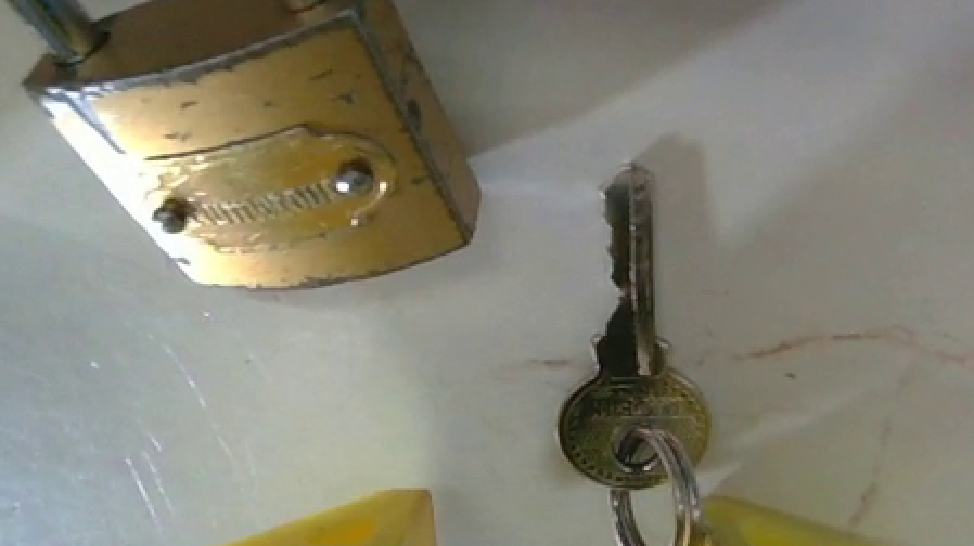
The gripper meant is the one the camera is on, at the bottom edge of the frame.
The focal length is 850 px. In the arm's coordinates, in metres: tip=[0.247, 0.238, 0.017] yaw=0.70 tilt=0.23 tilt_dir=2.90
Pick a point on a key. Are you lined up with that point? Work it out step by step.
Key: pixel (625, 326)
Going straight down, the gripper lands at: (563, 530)
Offset right in the image ≈ 0.006 m
Offset up in the image ≈ 0.026 m
Image right, in the arm's axes = (cos(yaw), sin(yaw)) = (cos(0.70), sin(0.70)) = (0.765, 0.644)
Image up, in the arm's axes = (-sin(yaw), cos(yaw)) = (-0.644, 0.765)
Move = offset right × image right + offset up × image up = 0.006 × (0.765, 0.644) + 0.026 × (-0.644, 0.765) = (-0.012, 0.024) m
Target = tip + move = (0.247, 0.238) + (-0.012, 0.024) = (0.235, 0.262) m
Length of the move = √((-0.012)² + 0.024²) = 0.027 m
Lined up (within 0.02 m)? 0.027 ≥ 0.02, so no
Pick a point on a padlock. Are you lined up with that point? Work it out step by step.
Padlock: pixel (274, 152)
Going straight down, the gripper lands at: (563, 530)
Offset right in the image ≈ -0.021 m
Offset up in the image ≈ 0.046 m
Image right, in the arm's axes = (cos(yaw), sin(yaw)) = (cos(0.70), sin(0.70)) = (0.765, 0.644)
Image up, in the arm's axes = (-sin(yaw), cos(yaw)) = (-0.644, 0.765)
Move = offset right × image right + offset up × image up = -0.021 × (0.765, 0.644) + 0.046 × (-0.644, 0.765) = (-0.046, 0.022) m
Target = tip + move = (0.247, 0.238) + (-0.046, 0.022) = (0.201, 0.260) m
Length of the move = √((-0.046)² + 0.022²) = 0.051 m
Lined up (within 0.02 m)? 0.051 ≥ 0.02, so no
